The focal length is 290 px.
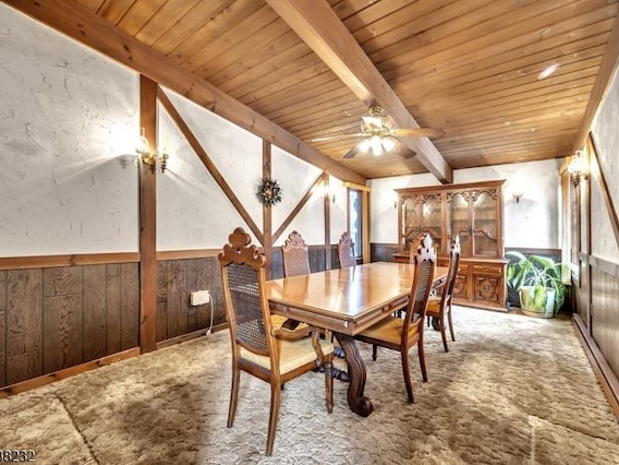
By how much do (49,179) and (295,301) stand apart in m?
2.34

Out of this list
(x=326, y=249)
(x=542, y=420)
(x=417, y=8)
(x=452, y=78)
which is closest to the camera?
(x=542, y=420)

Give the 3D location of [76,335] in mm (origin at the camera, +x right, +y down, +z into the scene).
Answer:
(-2023, 900, 2675)

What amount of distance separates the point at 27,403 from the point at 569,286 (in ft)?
19.8

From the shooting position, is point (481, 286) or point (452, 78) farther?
point (481, 286)

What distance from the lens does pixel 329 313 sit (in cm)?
165

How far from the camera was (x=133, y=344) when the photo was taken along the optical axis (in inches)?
119

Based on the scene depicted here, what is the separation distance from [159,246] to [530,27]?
3.87 meters

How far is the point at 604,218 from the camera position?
241 centimetres

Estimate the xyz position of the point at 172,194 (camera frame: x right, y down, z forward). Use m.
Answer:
(-1.51, -0.42, 3.34)

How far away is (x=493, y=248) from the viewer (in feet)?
15.2

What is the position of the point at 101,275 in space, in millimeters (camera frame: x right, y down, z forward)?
(-1922, 402, 2838)

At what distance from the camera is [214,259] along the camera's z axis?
3745mm

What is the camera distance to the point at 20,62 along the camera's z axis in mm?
2419

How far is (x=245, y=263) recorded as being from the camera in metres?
1.63

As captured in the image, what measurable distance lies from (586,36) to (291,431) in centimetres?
354

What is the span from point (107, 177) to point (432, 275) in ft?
9.91

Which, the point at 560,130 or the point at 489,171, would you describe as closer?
the point at 560,130

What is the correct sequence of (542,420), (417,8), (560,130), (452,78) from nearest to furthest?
1. (542,420)
2. (417,8)
3. (452,78)
4. (560,130)

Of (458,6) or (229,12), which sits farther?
(229,12)

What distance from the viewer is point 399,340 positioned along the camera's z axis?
2025 millimetres

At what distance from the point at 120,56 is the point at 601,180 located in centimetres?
450

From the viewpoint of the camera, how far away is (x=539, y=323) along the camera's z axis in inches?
143
